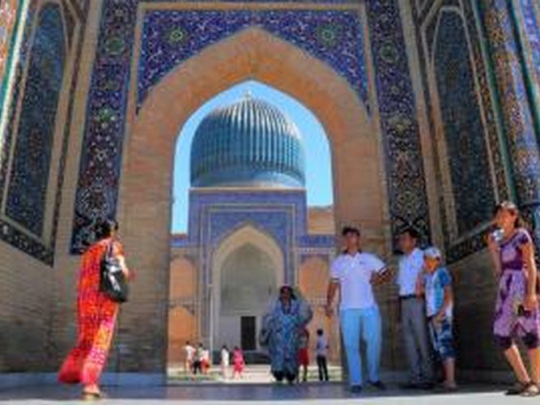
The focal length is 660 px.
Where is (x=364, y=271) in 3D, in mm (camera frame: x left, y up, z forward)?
(-640, -468, 4462)

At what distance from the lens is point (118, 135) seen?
21.9 ft

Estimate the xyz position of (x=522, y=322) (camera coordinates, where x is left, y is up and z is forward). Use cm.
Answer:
(-143, -68, 374)

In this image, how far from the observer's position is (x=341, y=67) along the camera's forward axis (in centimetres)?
715

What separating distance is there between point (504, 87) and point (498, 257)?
165cm

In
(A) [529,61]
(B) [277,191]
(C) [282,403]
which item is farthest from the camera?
(B) [277,191]

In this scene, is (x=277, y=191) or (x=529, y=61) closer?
(x=529, y=61)

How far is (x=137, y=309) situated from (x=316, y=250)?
1476 cm

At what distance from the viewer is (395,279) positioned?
6.28 metres

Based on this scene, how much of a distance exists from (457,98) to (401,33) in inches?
57.8

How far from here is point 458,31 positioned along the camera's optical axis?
5994mm

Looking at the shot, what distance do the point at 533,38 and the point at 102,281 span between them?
12.0 ft

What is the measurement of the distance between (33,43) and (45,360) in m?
2.76

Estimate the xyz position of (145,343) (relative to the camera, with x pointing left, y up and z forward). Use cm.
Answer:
(116, -131, 613)

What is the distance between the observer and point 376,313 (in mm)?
4432

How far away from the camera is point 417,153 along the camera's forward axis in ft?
22.1

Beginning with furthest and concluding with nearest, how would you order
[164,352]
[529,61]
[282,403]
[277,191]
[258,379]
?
[277,191] > [258,379] > [164,352] > [529,61] > [282,403]

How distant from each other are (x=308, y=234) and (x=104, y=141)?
14.6 metres

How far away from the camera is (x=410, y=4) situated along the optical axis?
23.7ft

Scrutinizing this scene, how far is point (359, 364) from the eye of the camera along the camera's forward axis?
4270 millimetres

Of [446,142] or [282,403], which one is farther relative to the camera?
[446,142]

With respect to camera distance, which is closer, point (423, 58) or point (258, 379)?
point (423, 58)

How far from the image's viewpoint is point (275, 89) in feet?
25.4
